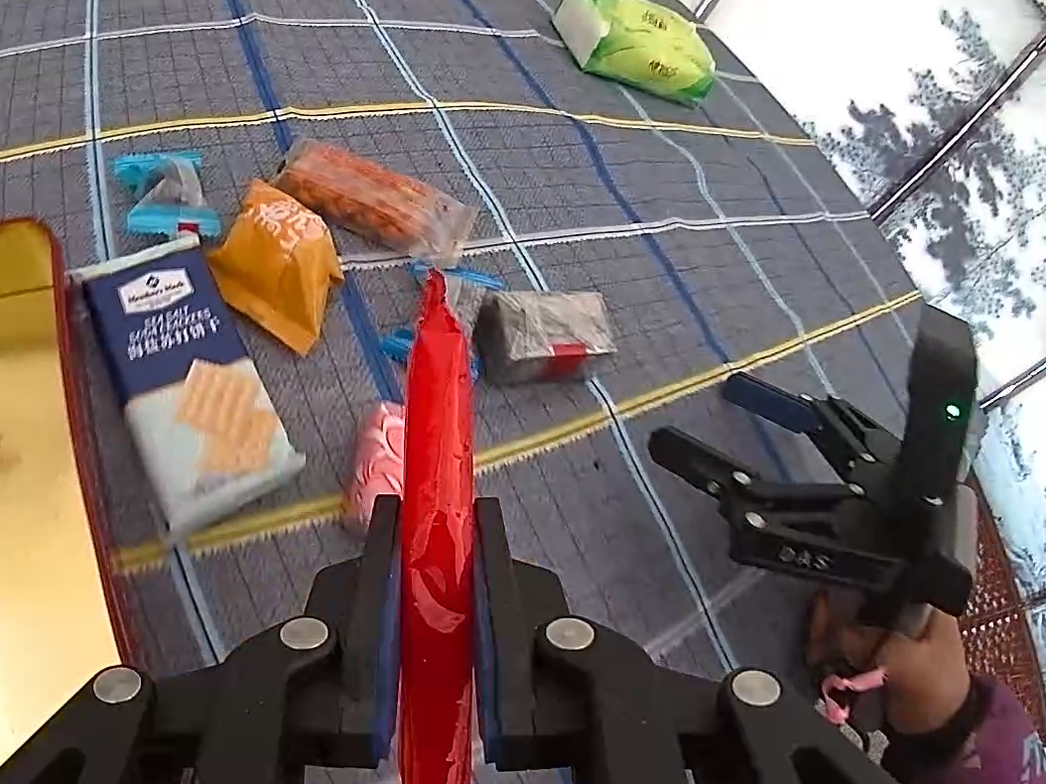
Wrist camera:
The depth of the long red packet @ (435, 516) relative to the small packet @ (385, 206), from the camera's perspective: closer.
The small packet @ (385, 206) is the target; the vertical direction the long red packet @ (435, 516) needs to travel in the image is up.
